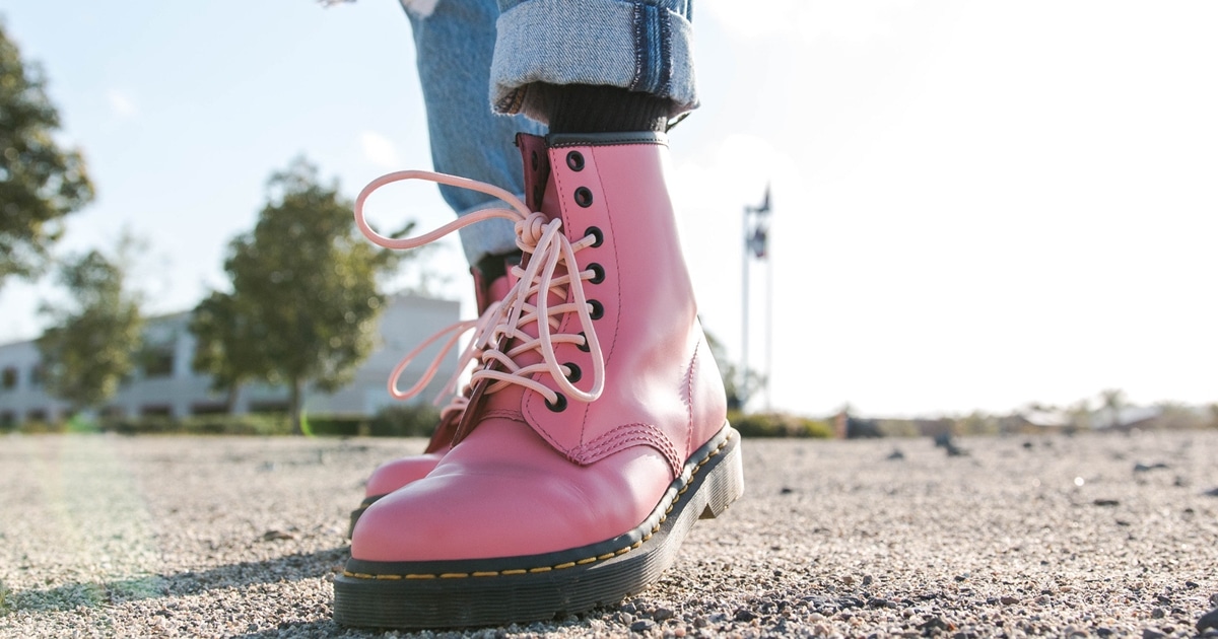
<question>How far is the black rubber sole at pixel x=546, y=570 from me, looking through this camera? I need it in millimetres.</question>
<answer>483 millimetres</answer>
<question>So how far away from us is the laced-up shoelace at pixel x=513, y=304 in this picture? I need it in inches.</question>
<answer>22.4 inches</answer>
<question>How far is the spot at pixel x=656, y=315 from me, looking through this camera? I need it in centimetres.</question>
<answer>57.4 centimetres</answer>
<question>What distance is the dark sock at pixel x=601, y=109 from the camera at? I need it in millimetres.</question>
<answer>564 millimetres</answer>
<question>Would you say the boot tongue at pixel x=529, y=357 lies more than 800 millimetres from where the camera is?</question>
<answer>nope</answer>
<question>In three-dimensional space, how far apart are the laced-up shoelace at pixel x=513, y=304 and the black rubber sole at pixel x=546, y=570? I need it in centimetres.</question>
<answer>14.2 centimetres</answer>
